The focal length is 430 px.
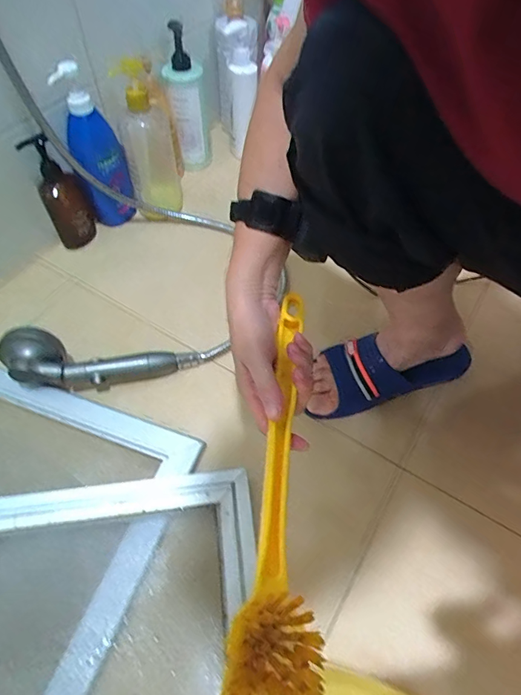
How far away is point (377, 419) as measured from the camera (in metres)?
0.602

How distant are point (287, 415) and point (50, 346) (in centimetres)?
37.0

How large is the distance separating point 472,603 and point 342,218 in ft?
1.479

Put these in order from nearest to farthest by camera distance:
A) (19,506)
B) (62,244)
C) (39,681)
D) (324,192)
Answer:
(324,192), (39,681), (19,506), (62,244)

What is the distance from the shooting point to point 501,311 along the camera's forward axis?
27.84 inches

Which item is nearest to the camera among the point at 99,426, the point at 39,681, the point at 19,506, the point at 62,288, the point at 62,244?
the point at 39,681

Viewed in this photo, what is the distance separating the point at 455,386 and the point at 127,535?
49.0cm

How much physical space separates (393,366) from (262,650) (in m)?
0.400

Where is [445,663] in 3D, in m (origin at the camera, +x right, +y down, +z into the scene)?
(0.191, 0.326, 0.444)

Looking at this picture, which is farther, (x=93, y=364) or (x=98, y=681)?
(x=93, y=364)

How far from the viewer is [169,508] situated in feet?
1.665

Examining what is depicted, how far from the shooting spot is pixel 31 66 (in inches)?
22.12

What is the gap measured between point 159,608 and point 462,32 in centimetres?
53.4

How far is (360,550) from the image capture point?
0.512 metres

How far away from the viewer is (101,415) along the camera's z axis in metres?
0.582

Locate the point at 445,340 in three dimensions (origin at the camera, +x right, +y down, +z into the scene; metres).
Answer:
(0.235, -0.009, 0.549)

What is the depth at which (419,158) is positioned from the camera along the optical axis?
0.788 feet

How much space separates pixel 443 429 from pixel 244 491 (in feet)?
0.973

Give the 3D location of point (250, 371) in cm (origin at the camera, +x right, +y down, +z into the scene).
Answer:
(-1.0, 2.2, 39.9)

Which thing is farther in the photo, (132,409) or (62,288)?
(62,288)

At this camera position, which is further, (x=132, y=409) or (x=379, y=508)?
(x=132, y=409)

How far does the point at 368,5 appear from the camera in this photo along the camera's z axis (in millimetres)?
210

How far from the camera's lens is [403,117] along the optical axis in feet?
0.741
